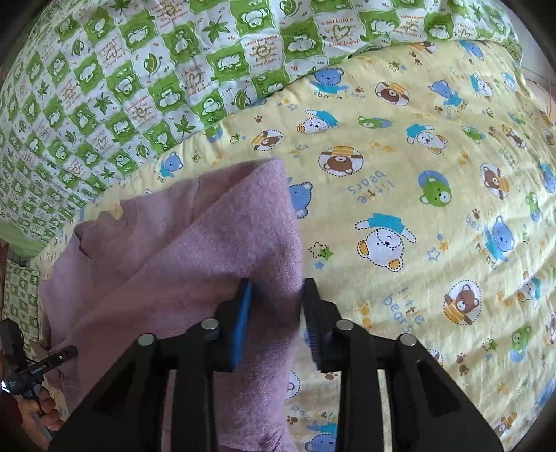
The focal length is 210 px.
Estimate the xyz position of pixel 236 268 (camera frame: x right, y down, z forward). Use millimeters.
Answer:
(-23, 23, 123)

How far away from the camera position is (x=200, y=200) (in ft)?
0.52

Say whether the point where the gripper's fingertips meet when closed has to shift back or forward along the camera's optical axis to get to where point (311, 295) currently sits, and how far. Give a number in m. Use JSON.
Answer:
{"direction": "back", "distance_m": 0.031}

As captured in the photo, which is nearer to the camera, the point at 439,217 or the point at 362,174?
the point at 439,217

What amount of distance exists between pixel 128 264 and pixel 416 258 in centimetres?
24.0

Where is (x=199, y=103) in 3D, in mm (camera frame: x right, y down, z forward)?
(-87, -143, 203)

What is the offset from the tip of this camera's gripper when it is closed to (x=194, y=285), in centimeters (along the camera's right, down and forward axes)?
(-5.5, 0.1, 0.3)

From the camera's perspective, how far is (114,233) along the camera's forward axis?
19.9cm

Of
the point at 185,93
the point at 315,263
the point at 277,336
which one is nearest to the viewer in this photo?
the point at 277,336

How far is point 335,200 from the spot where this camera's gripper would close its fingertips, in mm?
68

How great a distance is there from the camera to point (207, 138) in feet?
0.72

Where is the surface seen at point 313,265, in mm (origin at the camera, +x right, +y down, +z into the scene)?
(23, 22, 127)

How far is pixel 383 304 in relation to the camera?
0.11 metres

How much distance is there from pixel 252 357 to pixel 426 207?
0.449ft

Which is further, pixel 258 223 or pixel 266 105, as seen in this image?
pixel 266 105

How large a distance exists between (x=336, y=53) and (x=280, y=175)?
149 millimetres

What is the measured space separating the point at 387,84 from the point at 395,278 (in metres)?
0.18

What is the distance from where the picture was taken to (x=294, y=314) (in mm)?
106

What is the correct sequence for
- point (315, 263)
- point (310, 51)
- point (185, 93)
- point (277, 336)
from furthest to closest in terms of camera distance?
1. point (185, 93)
2. point (310, 51)
3. point (315, 263)
4. point (277, 336)

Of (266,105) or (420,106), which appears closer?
(420,106)

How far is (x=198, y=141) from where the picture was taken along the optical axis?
0.735ft

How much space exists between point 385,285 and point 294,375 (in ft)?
0.26

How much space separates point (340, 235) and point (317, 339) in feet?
0.23

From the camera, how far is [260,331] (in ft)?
0.35

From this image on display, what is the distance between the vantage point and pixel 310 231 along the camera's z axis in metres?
0.13

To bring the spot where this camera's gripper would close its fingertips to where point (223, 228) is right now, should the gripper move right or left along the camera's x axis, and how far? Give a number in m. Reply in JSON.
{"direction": "left", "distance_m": 0.032}

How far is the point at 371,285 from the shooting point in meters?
0.11
